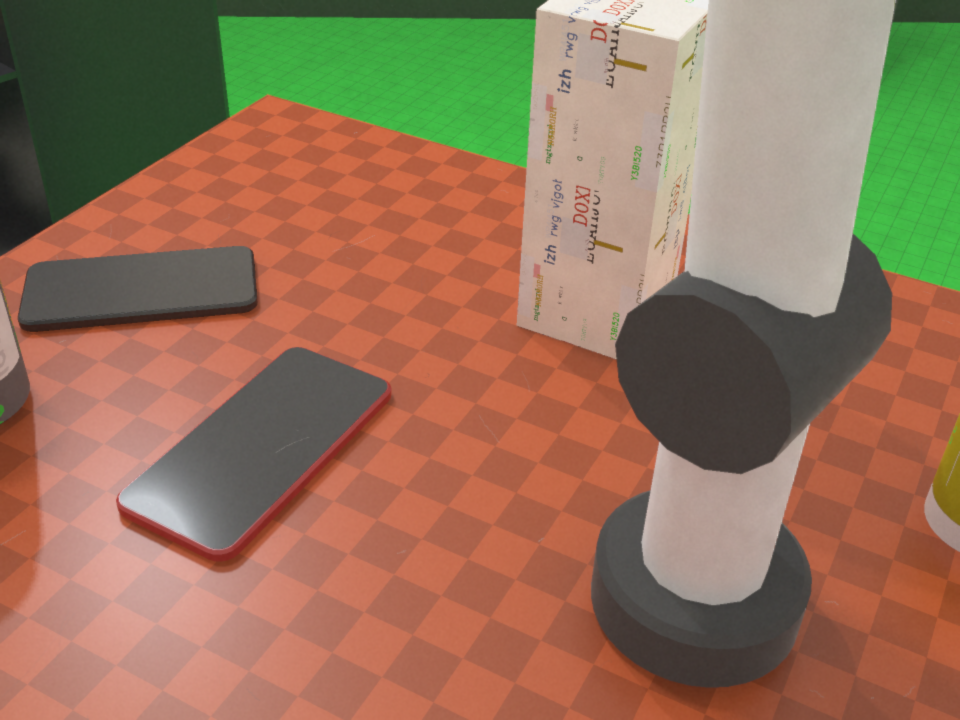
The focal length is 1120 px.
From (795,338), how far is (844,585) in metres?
0.21

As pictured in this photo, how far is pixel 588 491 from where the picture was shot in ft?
1.92

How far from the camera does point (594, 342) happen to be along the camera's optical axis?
0.67 meters

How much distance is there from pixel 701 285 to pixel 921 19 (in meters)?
3.67

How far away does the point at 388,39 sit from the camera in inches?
133.26

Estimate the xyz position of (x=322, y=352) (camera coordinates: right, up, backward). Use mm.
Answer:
(-95, 4, -670)

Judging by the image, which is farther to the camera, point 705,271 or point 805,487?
point 805,487

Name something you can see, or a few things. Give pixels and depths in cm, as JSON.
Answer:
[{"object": "phone", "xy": [138, 288], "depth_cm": 70.2}]

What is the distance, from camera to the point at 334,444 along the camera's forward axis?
595 millimetres

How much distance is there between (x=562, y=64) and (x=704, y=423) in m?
0.25

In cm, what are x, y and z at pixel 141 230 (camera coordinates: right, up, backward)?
(-23.4, 8.9, -77.0)

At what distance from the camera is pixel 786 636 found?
1.584ft

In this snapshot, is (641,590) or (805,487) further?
(805,487)

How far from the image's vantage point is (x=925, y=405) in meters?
0.65

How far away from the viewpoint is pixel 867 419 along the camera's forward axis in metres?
0.64

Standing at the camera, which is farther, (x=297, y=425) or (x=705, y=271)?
(x=297, y=425)

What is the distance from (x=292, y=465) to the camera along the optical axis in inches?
22.88

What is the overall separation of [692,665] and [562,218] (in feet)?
0.88
